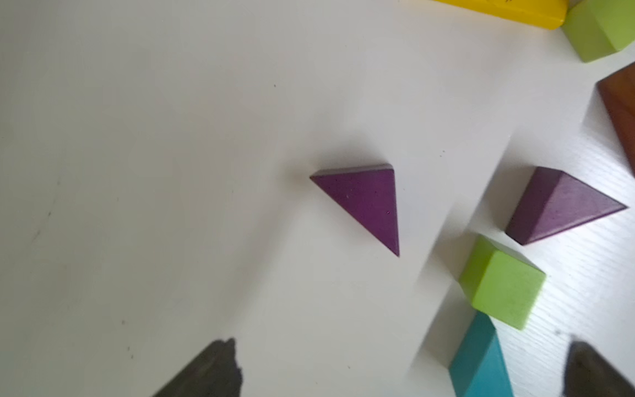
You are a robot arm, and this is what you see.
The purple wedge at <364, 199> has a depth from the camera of 19.0 centimetres.
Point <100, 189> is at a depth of 23.0 centimetres.
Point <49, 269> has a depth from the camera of 24.2 centimetres.
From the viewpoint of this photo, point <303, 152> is 20.8 centimetres away.
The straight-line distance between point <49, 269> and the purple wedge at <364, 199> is 17.5 centimetres.
